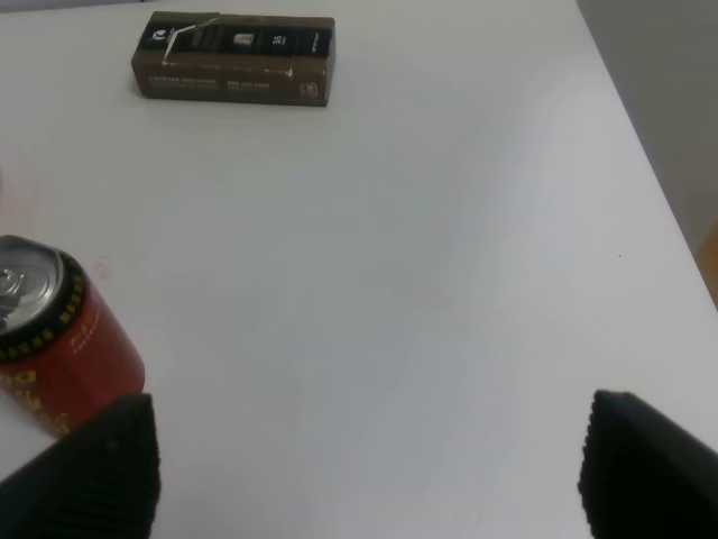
Prompt: What depth does the camera see the red can at (46, 337) at? In inches, please. Reply in plain English.
Response: The estimated depth of the red can at (46, 337) from the camera is 12.0 inches.

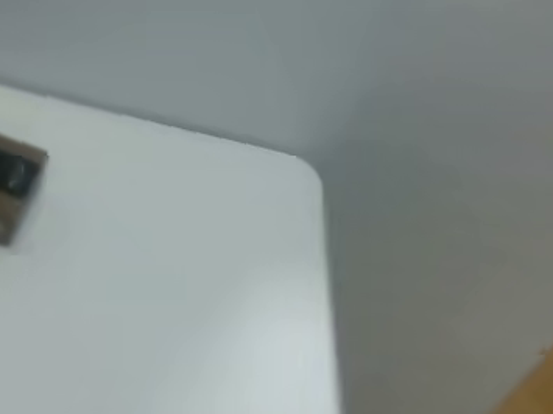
Prompt: What depth does the camera see the point at (209, 139) at? In inches, please. Reply in plain English.
Response: The estimated depth of the point at (209, 139) from the camera is 31.5 inches.

